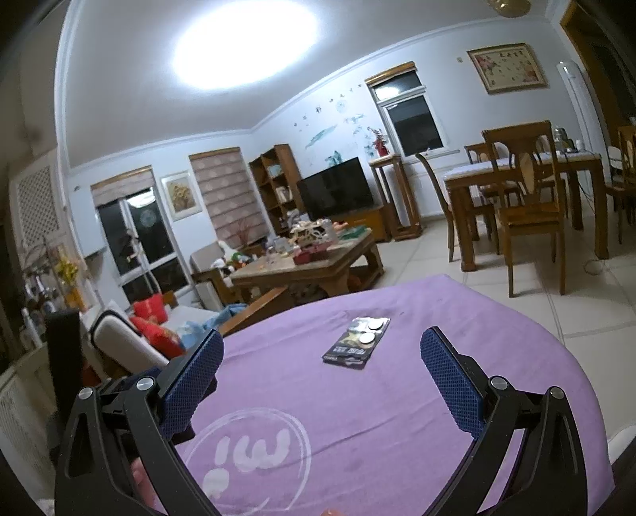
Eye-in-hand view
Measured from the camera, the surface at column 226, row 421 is 0.2 m away.
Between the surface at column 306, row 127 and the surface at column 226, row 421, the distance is 4.5 m.
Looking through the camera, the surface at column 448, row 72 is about 2.3 m away.
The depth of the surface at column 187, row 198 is 3.6 m.
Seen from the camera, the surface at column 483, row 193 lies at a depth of 2.2 m.
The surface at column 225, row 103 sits 3.0 m from the camera.
